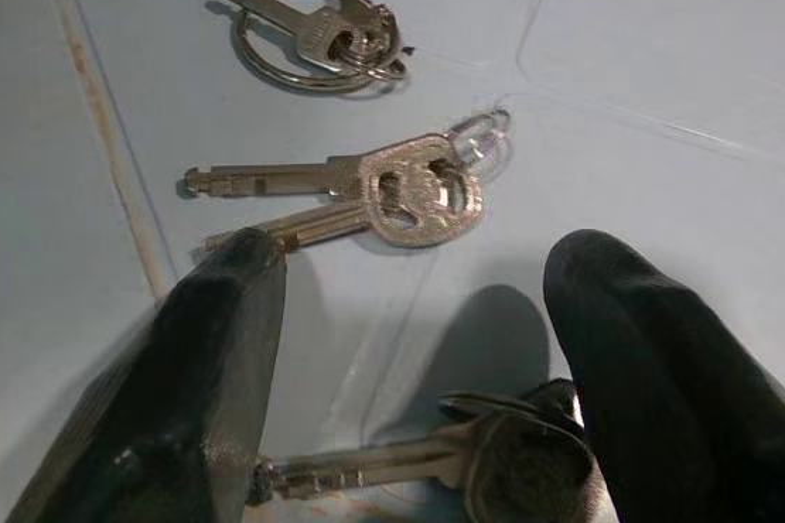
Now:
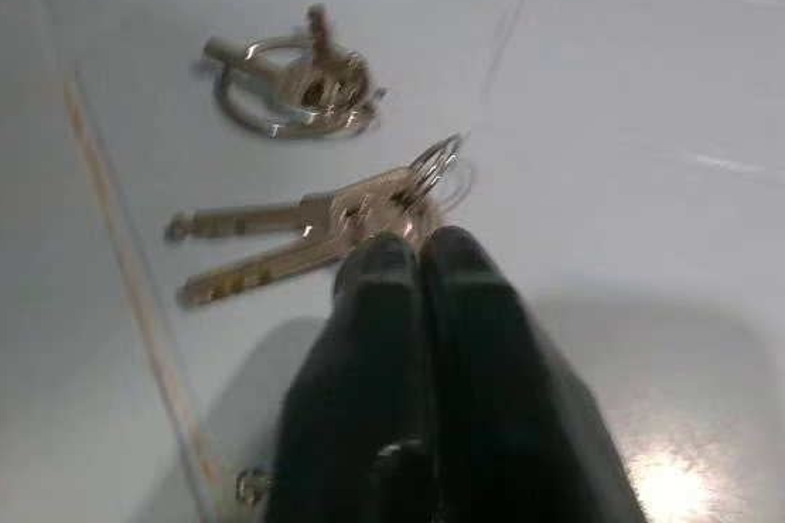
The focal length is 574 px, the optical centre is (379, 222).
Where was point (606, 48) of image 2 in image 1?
[639, 21]
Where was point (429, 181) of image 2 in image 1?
[456, 150]
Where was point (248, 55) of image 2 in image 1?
[267, 0]
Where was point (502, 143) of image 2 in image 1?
[533, 114]
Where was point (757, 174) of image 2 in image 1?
out of view
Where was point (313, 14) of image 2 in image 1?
out of view
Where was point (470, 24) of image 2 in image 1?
out of view
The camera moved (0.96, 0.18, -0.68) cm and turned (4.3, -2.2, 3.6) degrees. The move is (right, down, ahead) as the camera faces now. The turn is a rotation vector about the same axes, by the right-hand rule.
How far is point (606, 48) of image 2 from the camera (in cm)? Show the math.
Same point in image 1: (639, 21)
Lens distortion: small
With the camera's turn undone = (639, 21) rotated by (-4.3, 2.2, -3.6) degrees = (648, 49)
Shift in x = 648 - 606 = 42 px
Pixels from centre = 648 - 379 = 269 px
Depth = (focal length * move right - pixels from centre * move ahead) / shift = (574 * 0.96 - 269 * (-0.68)) / 42 = (551.04 - (-182.92)) / 42 = 733.96 / 42 = 17.5 cm
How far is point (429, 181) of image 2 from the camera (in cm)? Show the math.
Same point in image 1: (456, 150)
Lens distortion: small
With the camera's turn undone = (456, 150) rotated by (-4.3, 2.2, -3.6) degrees = (475, 188)
Shift in x = 475 - 429 = 46 px
Pixels from centre = 475 - 379 = 96 px
Depth = (focal length * move right - pixels from centre * move ahead) / shift = (574 * 0.96 - 96 * (-0.68)) / 46 = (551.04 - (-65.28)) / 46 = 616.32 / 46 = 13.4 cm
